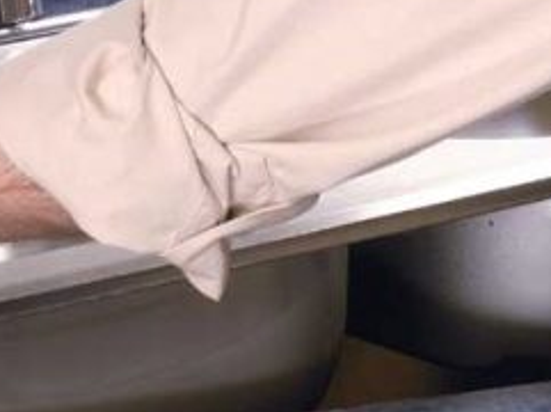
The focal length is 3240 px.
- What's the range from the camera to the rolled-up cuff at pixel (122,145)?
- 1.4 meters
